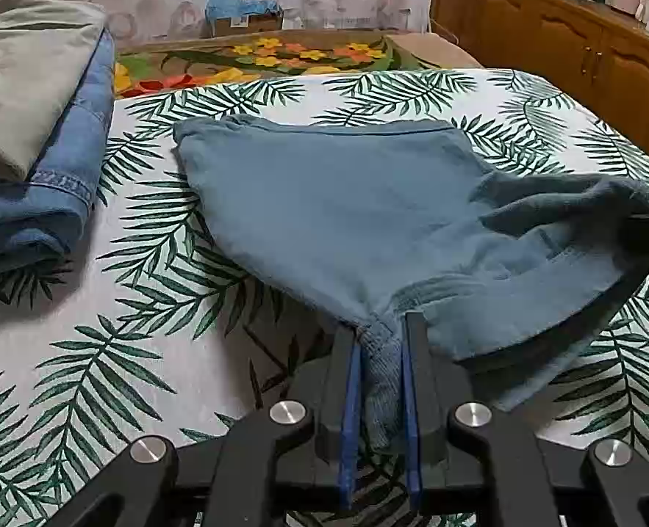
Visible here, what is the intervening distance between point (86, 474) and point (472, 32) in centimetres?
217.6

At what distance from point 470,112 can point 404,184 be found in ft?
0.663

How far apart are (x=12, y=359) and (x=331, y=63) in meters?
1.165

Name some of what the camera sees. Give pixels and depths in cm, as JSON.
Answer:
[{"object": "wooden cabinet", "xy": [603, 60], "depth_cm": 122.4}, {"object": "leaf-print sheet", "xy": [24, 384], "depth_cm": 19.2}]

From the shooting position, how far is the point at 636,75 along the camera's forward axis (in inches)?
43.79

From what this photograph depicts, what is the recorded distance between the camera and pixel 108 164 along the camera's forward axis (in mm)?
328

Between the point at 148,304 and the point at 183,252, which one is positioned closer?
the point at 148,304

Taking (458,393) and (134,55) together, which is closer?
(458,393)

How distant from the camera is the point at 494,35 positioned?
1711mm

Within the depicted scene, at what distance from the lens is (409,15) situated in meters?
2.049

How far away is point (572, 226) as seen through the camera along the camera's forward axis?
180mm

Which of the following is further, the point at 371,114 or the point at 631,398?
the point at 371,114

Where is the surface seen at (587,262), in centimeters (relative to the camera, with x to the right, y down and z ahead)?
(11.0, 0.2, 17.0)

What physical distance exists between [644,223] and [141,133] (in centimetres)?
37.2

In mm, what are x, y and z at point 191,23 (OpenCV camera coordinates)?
(-637, -1066, 1806)

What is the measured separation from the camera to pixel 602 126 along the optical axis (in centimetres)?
41.5

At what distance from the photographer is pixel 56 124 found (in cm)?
24.4

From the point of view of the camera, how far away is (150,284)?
246 millimetres
